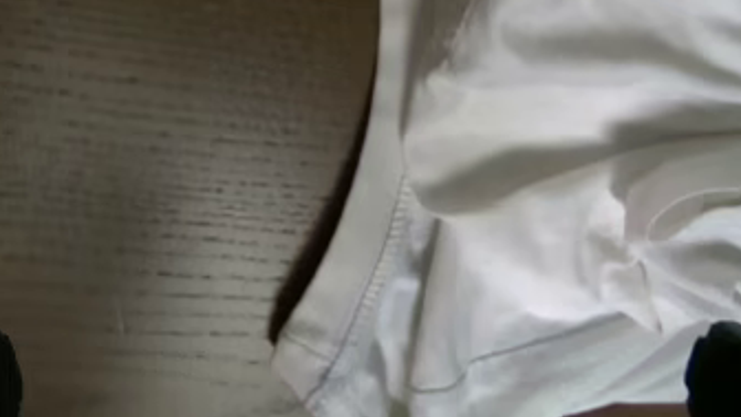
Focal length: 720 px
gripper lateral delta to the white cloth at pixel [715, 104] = right by 4.3 inches
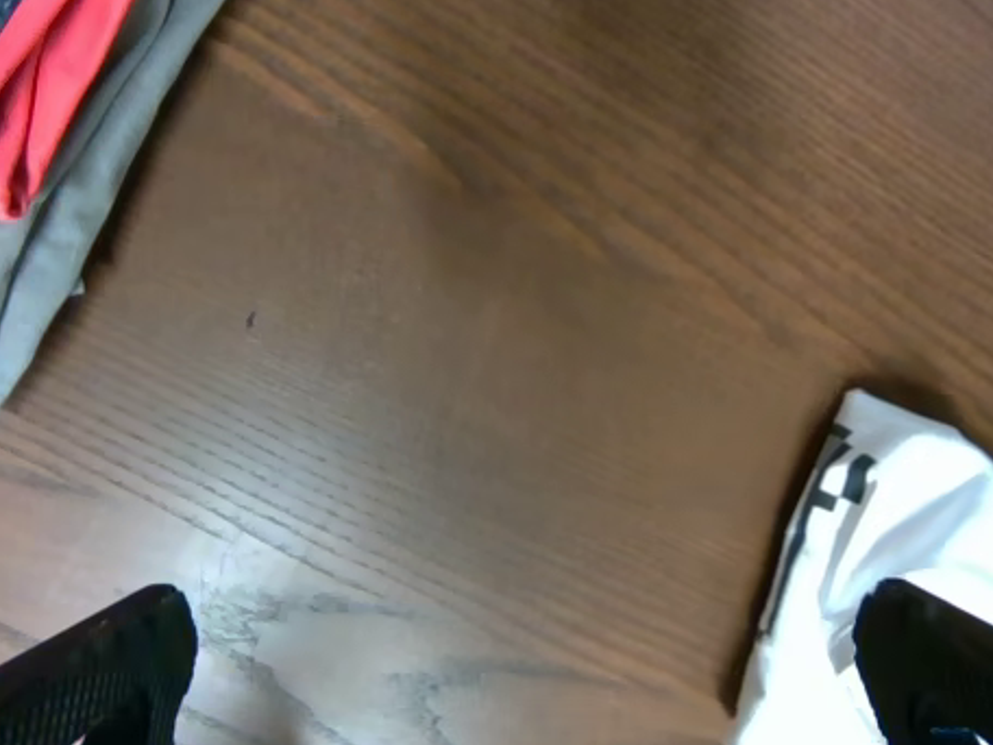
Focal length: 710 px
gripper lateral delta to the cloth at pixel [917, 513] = right by 6.7 inches
